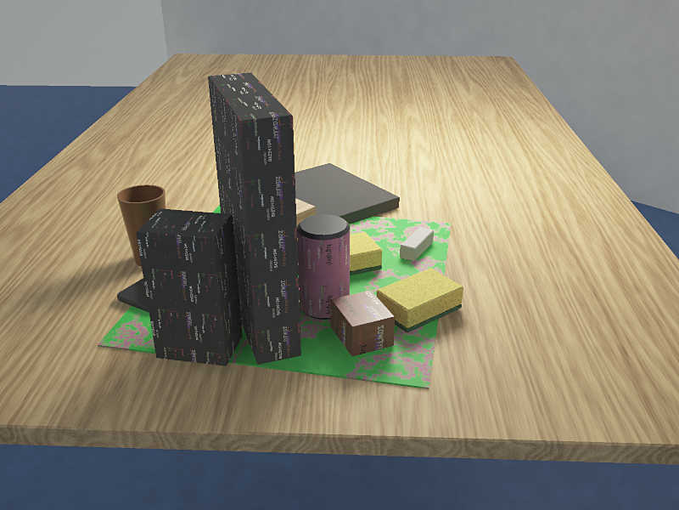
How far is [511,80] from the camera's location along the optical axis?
1.952 metres

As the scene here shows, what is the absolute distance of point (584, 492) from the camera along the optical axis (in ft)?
5.909

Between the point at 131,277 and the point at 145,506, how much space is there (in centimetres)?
102.7

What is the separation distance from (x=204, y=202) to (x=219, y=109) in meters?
0.459

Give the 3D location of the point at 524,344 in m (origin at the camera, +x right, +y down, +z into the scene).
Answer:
(0.227, 0.109, 0.828)

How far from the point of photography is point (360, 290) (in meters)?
0.935

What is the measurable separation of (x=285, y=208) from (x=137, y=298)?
306mm

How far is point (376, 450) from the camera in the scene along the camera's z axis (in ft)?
2.292

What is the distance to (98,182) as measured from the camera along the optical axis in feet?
4.210

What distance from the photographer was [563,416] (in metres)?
0.717

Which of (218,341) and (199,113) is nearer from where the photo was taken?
(218,341)

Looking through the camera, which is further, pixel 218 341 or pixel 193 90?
pixel 193 90

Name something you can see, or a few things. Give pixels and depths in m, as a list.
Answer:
- block (416,244): 1.005 m
- box (260,209): 0.699 m

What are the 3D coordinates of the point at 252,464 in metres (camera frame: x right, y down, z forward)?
(-0.243, 0.584, 1.889)

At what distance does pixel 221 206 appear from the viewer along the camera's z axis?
0.865 m

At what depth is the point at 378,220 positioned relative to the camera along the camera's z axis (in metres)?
1.130

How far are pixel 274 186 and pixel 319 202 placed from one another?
451mm

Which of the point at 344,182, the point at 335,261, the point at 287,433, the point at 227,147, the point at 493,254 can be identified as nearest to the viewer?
the point at 287,433
